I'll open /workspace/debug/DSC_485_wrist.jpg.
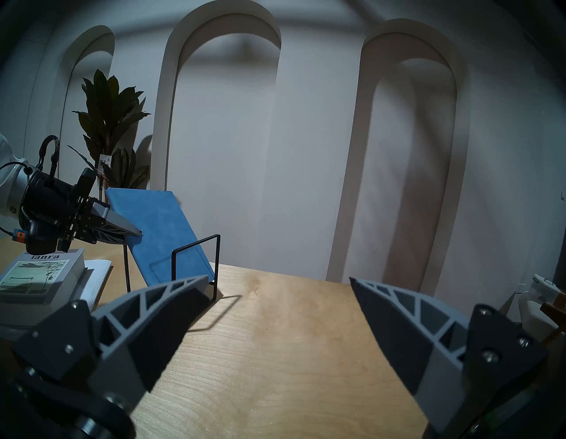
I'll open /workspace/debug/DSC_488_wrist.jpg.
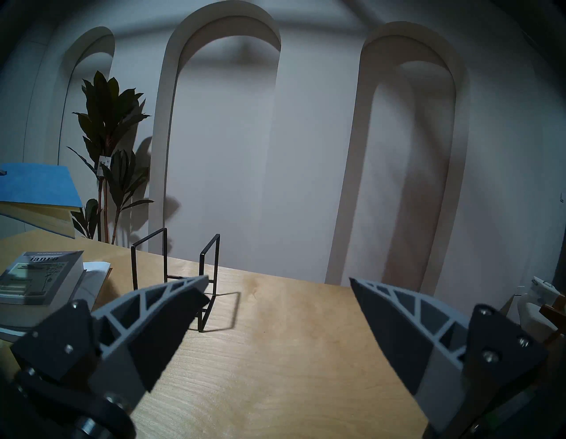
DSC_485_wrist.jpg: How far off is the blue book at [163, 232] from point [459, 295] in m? Around 1.87 m.
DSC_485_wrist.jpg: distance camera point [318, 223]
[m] Its depth is about 1.37 m.
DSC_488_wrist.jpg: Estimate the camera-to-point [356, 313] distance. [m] Estimated at 0.45 m.
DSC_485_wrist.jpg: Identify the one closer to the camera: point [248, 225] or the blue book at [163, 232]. It's the blue book at [163, 232].
